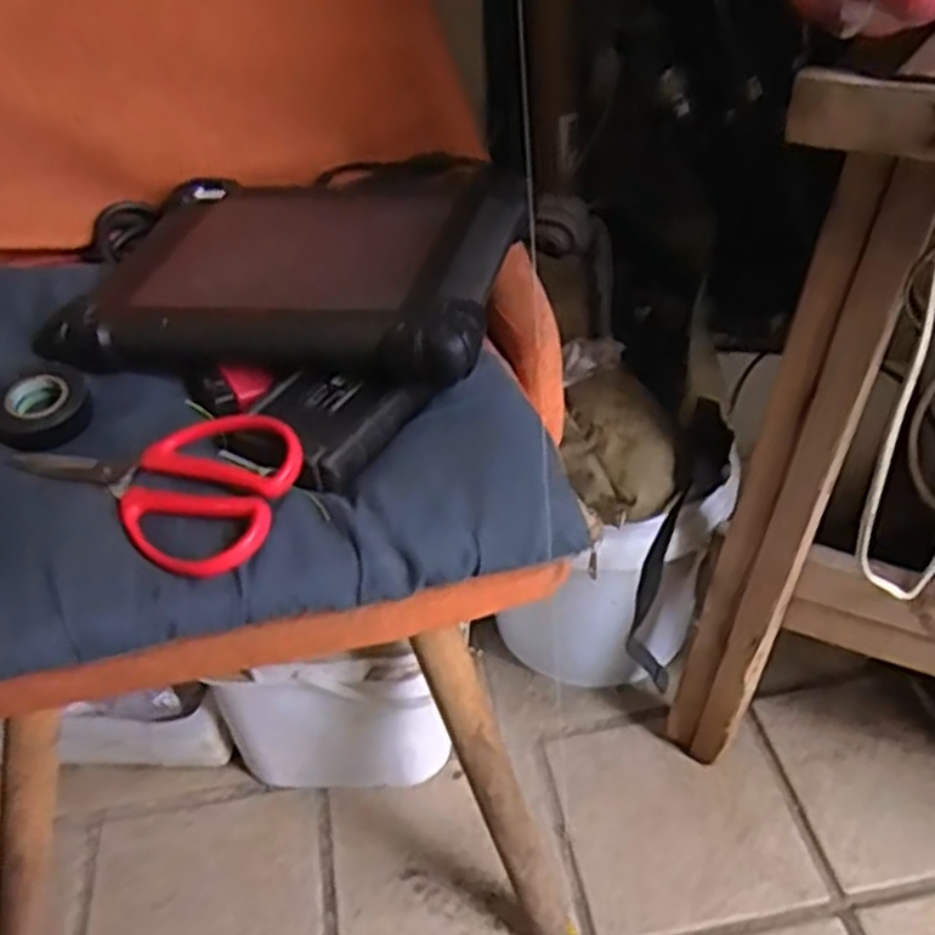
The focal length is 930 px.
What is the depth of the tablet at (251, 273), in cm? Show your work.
Opposite edges: (39, 331), (479, 355)
Real size ≈ 30.6 cm
Apparent size = √((479 − 39)² + (355 − 331)²) = 441 px
Depth = focal length × real size ÷ apparent size = 930 × 30.6 ÷ 441 = 64.5 cm
